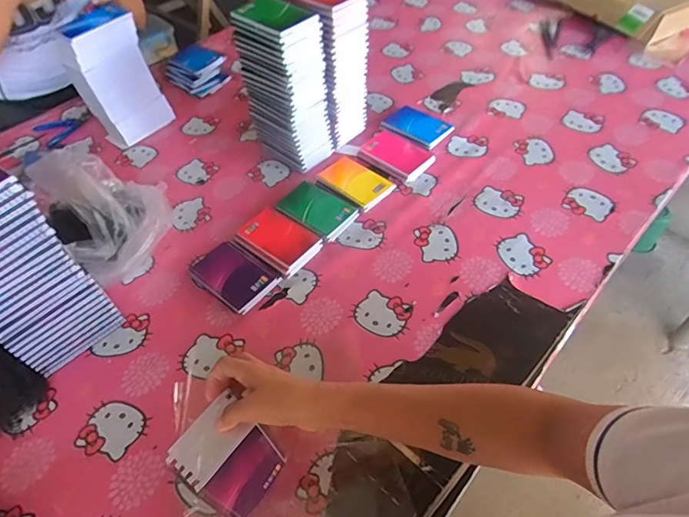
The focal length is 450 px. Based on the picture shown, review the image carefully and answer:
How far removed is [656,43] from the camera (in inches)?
48.85

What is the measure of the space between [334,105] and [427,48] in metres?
0.51

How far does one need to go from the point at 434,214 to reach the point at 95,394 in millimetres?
614

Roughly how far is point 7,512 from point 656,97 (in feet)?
4.66

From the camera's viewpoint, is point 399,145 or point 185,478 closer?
point 185,478

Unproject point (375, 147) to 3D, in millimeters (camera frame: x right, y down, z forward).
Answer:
(64, -230, 934)

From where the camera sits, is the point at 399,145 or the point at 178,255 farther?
the point at 399,145

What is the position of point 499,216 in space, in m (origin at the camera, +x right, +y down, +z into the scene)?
(0.282, -0.077, 0.817)

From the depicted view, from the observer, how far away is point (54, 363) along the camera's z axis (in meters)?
0.66

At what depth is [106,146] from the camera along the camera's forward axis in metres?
1.03

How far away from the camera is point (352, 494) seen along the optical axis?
53.6 cm

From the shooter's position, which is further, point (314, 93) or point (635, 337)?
point (635, 337)

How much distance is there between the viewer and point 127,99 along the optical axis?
3.236 feet

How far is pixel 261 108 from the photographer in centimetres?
86.6

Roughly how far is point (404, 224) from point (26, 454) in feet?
2.13

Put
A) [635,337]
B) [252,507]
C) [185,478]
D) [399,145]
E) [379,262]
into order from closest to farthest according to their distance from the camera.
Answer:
[185,478] → [252,507] → [379,262] → [399,145] → [635,337]

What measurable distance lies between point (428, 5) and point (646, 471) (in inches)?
56.92

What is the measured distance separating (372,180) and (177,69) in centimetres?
65.7

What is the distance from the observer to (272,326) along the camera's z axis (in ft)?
2.26

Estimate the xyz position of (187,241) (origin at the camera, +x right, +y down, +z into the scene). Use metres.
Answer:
(-0.288, -0.031, 0.825)

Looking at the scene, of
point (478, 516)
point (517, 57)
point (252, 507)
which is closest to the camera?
point (252, 507)

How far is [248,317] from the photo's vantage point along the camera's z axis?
0.70 m

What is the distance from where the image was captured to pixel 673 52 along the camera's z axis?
1202 mm
